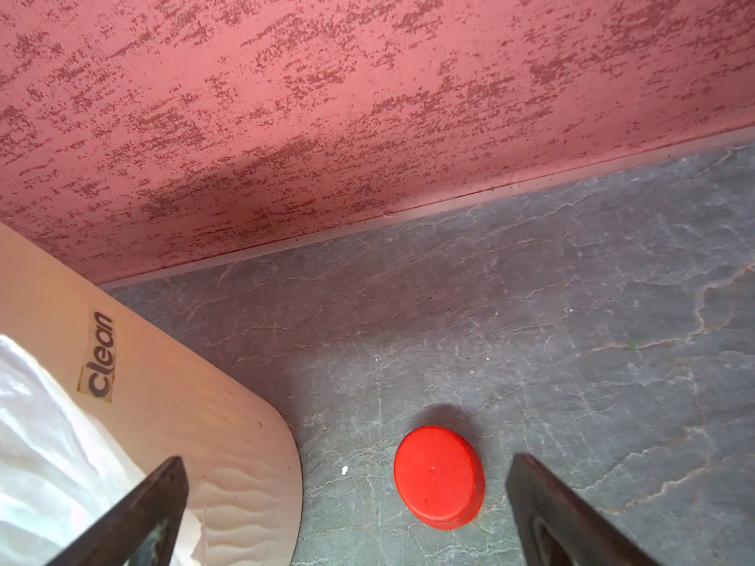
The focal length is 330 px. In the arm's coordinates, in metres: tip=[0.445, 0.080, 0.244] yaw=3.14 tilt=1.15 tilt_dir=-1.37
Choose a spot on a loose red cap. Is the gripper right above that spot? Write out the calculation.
Loose red cap: pixel (438, 476)
Going straight down, the gripper lands at: (460, 527)
Error right in the picture ≈ -0.008 m
Error up in the picture ≈ 0.029 m
Picture right, in the arm's axes = (cos(yaw), sin(yaw)) = (cos(3.14), sin(3.14)) = (-1.000, 0.002)
Picture up, in the arm's axes = (-sin(yaw), cos(yaw)) = (-0.002, -1.000)
Move = error right × picture right + error up × picture up = -0.008 × (-1.000, 0.002) + 0.029 × (-0.002, -1.000) = (0.008, -0.029) m
New position = tip + move = (0.445, 0.080) + (0.008, -0.029) = (0.453, 0.051) m
Distance to move = √(0.008² + (-0.029)²) = 0.030 m
Lined up (within 0.02 m)? 0.030 ≥ 0.02, so no
